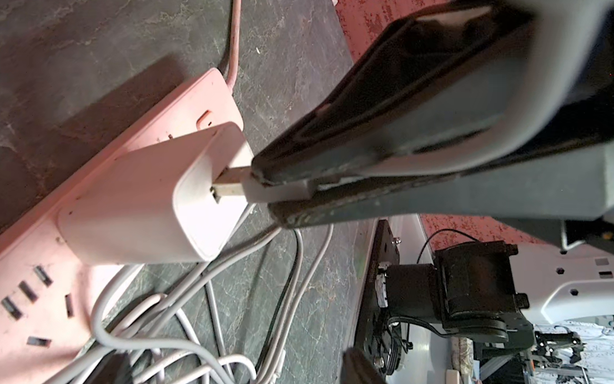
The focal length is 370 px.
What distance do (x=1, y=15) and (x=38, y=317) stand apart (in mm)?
118

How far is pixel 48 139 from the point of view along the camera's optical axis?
0.147 m

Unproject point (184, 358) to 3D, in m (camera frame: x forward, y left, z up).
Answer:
(0.207, 0.069, -0.086)

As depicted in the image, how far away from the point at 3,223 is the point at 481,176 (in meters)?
0.162

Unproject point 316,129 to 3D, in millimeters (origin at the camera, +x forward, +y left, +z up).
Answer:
(107, -2, 17)

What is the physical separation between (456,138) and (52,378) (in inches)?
5.53

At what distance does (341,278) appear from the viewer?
16.60 inches

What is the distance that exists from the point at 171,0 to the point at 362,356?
23.0cm

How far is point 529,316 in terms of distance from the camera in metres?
0.406

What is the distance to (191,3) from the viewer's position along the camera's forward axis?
0.250 metres

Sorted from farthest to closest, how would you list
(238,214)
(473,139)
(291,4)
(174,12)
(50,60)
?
(291,4) → (174,12) → (50,60) → (238,214) → (473,139)

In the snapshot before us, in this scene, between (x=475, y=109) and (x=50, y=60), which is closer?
(x=475, y=109)

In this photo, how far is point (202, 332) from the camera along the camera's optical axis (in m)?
0.223

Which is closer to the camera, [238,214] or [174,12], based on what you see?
[238,214]

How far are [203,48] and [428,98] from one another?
208 millimetres

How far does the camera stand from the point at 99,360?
153mm

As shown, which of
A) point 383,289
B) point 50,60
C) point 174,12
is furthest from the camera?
point 383,289

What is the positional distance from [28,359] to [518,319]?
413 mm

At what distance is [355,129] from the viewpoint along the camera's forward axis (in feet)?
0.314

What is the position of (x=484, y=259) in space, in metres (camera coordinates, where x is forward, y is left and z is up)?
(0.438, -0.177, -0.062)

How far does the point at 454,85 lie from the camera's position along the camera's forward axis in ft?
0.299

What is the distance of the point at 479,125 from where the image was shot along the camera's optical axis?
0.315ft

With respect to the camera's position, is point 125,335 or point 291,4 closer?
point 125,335
